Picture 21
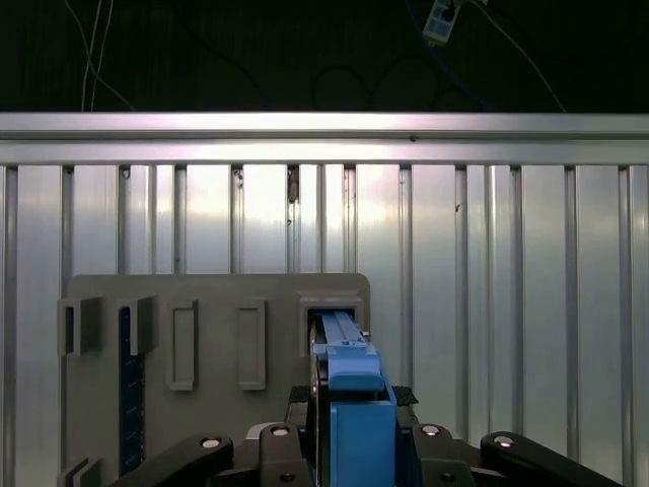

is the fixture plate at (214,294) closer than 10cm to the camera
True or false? False.
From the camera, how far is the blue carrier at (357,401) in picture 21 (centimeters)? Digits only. 12.7
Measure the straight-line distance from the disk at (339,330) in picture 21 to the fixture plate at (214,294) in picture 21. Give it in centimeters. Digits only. 11.5
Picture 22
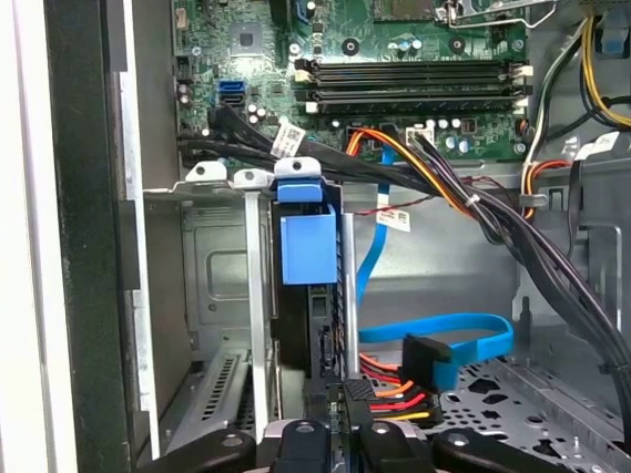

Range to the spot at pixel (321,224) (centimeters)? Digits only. 16.8
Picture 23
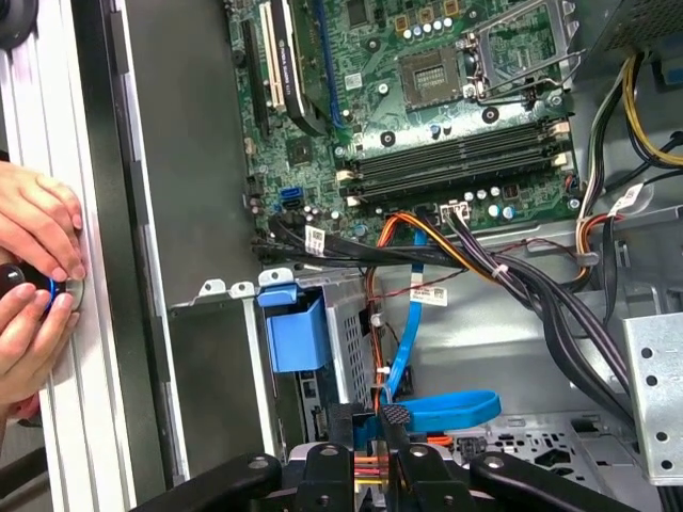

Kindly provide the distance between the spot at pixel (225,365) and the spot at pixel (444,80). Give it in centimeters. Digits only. 25.6
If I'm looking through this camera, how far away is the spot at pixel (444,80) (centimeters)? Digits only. 31.1
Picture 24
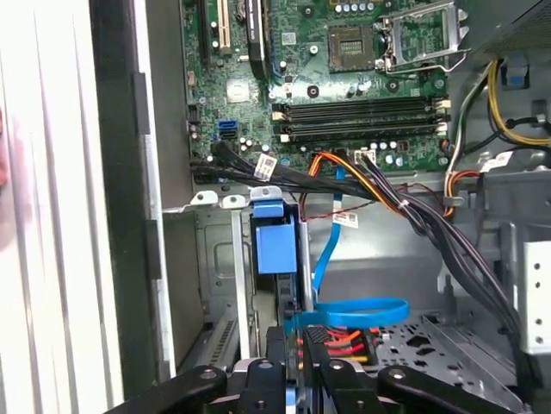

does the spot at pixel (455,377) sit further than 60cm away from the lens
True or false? False.
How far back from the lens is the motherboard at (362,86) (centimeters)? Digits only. 31.5
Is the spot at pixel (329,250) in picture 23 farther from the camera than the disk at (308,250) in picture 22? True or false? True.
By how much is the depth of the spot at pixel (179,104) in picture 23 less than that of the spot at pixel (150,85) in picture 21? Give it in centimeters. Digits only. 87.1
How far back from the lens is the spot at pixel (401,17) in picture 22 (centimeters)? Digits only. 30.0
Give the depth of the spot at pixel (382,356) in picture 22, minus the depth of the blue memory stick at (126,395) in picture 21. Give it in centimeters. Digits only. 8.1
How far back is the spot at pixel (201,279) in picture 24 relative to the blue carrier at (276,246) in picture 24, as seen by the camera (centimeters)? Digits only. 15.7
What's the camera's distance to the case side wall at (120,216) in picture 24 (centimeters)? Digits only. 17.4
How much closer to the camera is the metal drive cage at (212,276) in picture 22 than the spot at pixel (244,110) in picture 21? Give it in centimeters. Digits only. 81.1
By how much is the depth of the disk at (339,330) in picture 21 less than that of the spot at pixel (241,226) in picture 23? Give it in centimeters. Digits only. 13.7
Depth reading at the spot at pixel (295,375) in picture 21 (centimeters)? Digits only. 27.2
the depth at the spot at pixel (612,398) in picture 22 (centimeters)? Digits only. 24.4
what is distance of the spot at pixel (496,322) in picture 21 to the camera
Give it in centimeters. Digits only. 28.6
